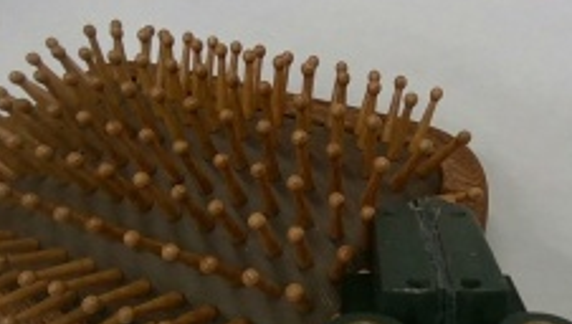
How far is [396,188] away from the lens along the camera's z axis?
11.3cm

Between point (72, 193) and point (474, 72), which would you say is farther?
point (474, 72)

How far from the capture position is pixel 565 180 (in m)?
0.133

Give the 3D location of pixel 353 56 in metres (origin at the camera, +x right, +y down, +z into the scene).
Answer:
(0.022, -0.033, 0.178)

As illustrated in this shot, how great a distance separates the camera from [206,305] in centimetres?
9.9

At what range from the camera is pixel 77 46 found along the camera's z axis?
211 mm

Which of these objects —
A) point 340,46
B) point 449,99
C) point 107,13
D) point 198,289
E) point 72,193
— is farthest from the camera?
point 107,13

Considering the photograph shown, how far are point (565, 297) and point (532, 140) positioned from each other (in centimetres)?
4.6

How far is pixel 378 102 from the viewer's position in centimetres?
16.5

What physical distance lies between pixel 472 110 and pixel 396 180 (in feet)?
0.179

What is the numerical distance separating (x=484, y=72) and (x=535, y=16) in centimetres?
3.0

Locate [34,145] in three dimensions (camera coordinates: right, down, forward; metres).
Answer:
(-0.053, -0.003, 0.129)

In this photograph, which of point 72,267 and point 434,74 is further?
point 434,74

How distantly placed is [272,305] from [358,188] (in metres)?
0.031

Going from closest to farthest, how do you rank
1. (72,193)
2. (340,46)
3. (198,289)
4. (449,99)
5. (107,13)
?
1. (198,289)
2. (72,193)
3. (449,99)
4. (340,46)
5. (107,13)

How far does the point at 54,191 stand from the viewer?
5.02 inches

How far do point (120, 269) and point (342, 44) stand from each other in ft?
0.349

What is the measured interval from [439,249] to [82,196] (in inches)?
3.09

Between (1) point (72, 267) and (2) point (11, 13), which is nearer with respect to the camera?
(1) point (72, 267)

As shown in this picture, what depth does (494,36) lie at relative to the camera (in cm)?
17.0

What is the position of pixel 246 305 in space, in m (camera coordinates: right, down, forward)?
(-0.007, 0.025, 0.097)

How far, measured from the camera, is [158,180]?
0.120m

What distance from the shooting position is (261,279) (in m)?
0.093
